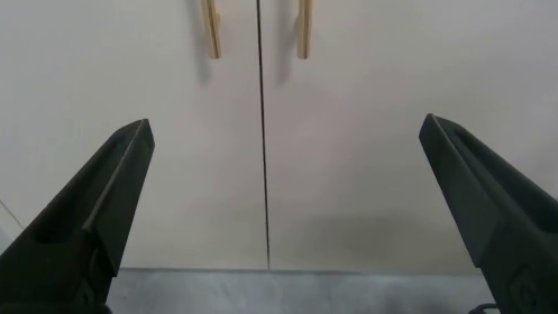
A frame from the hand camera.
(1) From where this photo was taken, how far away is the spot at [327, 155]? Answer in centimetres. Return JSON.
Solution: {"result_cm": 46.2}
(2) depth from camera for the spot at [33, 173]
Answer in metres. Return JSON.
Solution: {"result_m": 0.471}
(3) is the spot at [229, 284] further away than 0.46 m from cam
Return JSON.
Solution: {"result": true}
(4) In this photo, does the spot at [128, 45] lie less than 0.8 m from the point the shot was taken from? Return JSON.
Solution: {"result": true}
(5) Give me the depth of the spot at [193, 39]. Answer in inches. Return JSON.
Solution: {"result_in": 13.3}
